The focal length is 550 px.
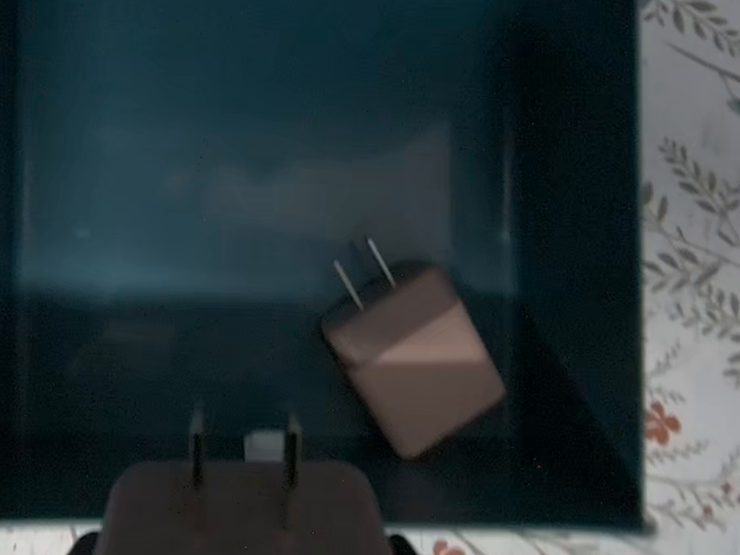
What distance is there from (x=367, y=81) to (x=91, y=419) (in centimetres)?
15.0

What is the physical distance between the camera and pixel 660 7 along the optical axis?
0.230 m

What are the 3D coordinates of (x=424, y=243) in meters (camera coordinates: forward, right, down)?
(0.206, 0.017, -0.012)

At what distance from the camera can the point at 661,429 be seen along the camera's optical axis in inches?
8.97

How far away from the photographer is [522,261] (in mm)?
210

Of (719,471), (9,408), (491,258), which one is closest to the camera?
(9,408)

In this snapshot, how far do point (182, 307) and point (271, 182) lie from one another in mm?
52

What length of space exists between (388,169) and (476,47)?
5.3 centimetres

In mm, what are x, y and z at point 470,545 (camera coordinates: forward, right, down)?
(212, 32, 88)

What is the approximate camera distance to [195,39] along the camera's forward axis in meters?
0.187

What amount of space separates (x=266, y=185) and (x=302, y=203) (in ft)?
0.047

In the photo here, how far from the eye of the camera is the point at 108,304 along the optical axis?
0.182 metres

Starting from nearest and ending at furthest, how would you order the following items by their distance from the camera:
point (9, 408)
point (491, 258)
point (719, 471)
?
point (9, 408), point (491, 258), point (719, 471)

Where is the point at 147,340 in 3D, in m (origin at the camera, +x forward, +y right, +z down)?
(0.185, -0.080, 0.021)

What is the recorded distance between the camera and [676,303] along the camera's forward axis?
230mm

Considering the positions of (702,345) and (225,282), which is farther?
(702,345)

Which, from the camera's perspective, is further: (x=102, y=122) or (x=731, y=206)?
(x=731, y=206)

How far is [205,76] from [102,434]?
0.125 m

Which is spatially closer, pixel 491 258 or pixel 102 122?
pixel 102 122

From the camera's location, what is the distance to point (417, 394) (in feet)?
0.593

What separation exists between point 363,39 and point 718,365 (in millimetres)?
169

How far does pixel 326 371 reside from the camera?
0.199m

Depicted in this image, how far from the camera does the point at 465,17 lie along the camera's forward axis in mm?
209
